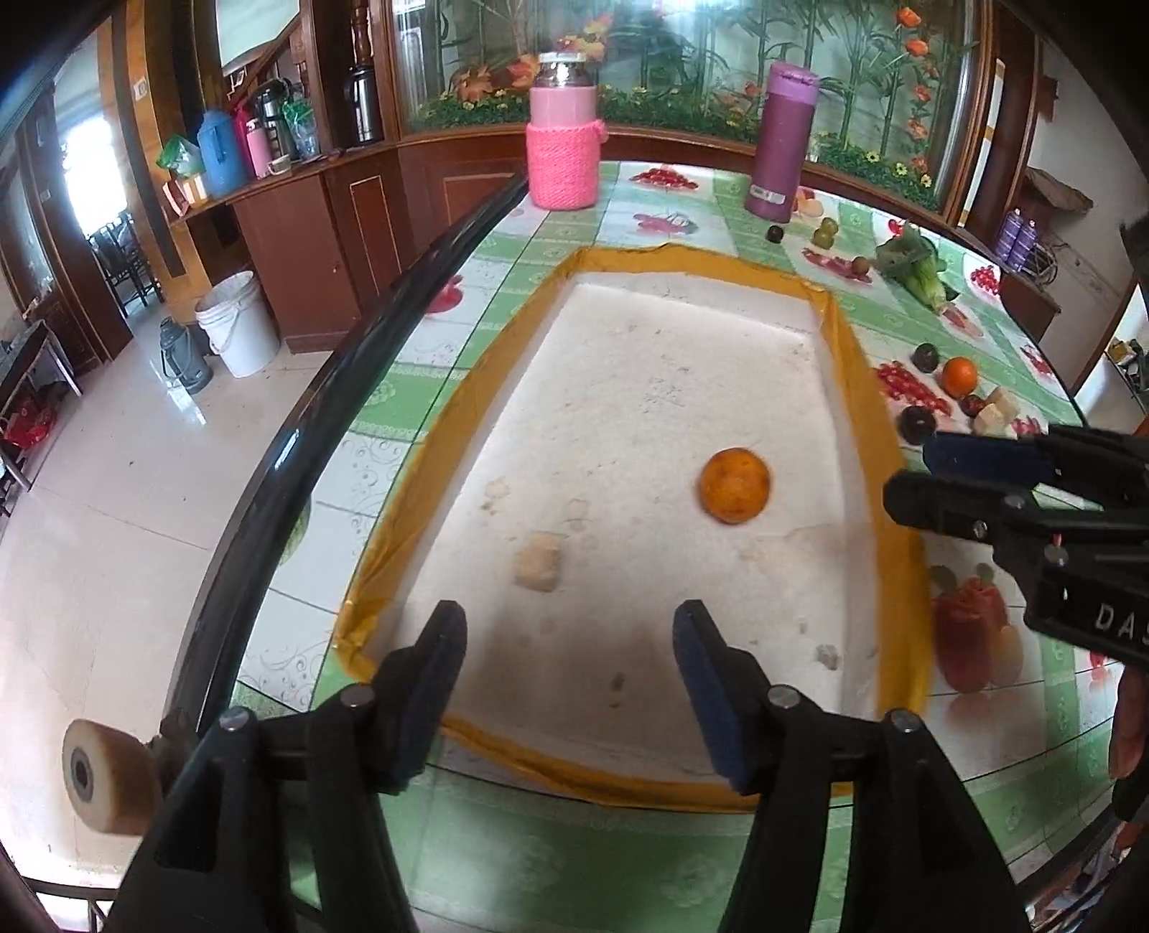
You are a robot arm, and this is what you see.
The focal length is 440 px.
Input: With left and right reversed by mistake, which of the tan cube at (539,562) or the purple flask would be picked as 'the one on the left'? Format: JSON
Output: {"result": "the purple flask"}
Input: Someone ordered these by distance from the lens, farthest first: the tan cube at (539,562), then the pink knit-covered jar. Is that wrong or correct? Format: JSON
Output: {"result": "wrong"}
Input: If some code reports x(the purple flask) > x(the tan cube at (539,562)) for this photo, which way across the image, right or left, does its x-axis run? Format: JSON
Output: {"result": "right"}
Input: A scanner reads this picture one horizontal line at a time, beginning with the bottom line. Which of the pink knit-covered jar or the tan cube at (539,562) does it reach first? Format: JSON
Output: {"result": "the tan cube"}
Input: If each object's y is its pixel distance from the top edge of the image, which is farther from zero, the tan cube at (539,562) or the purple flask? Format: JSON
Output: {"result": "the tan cube"}
